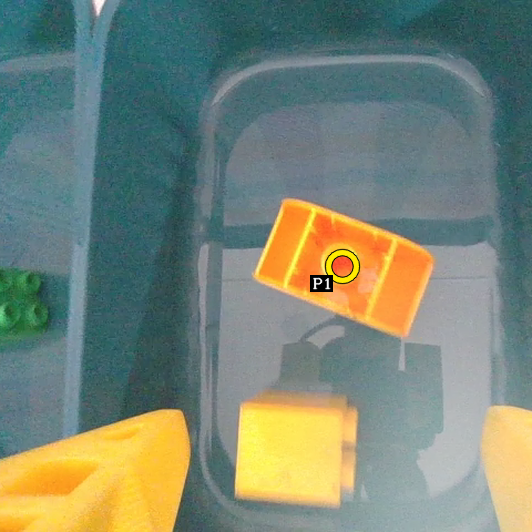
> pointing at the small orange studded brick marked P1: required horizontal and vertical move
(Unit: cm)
right 0.4 centimeters, then up 0.5 centimeters
